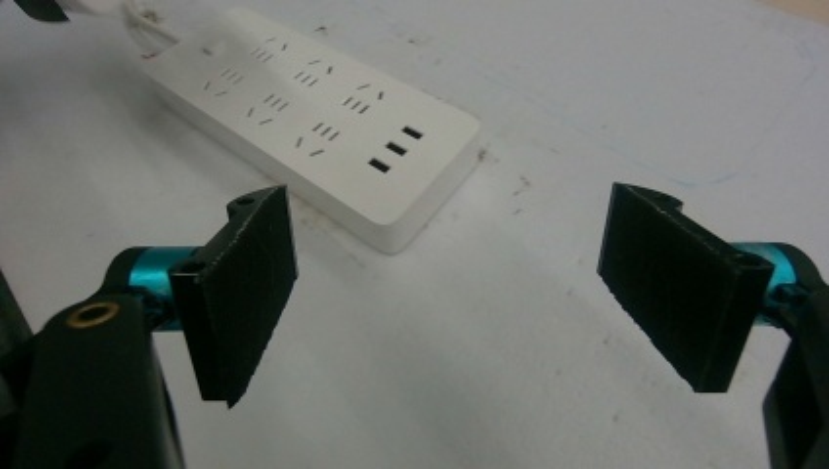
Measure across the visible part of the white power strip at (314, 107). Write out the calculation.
Actual span ≈ 8.9 cm
Endpoints: (268, 175), (347, 59)
Span in pixels = sqrt((347 - 268)^2 + (175 - 59)^2) = 140 px
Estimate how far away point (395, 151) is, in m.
0.23
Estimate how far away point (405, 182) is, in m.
0.21
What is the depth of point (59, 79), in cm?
32.7
